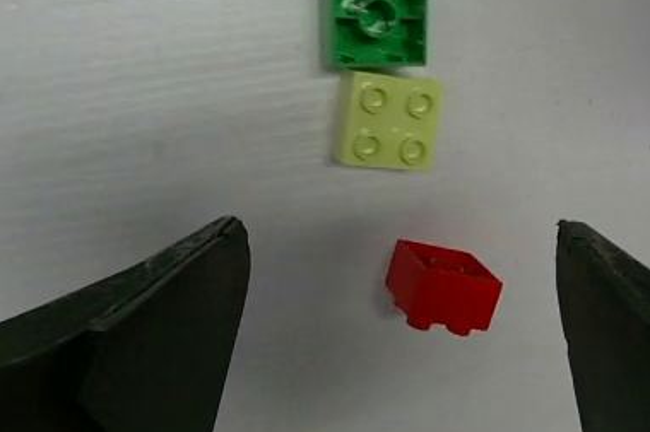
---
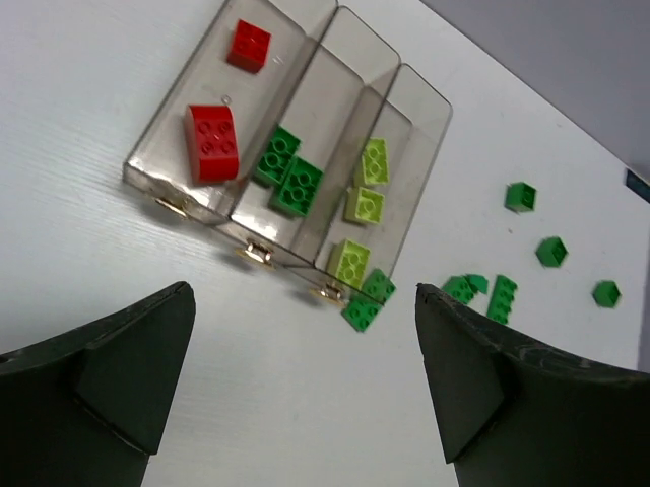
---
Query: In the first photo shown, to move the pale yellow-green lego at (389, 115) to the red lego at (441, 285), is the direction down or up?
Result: down
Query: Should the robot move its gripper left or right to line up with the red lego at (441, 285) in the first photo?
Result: right
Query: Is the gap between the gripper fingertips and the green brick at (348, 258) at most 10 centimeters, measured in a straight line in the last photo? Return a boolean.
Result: false
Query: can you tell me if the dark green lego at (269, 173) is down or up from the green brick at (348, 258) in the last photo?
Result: up
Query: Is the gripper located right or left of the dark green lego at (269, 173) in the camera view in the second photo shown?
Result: right
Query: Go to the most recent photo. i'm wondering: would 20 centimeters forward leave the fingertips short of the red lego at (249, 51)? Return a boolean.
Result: true
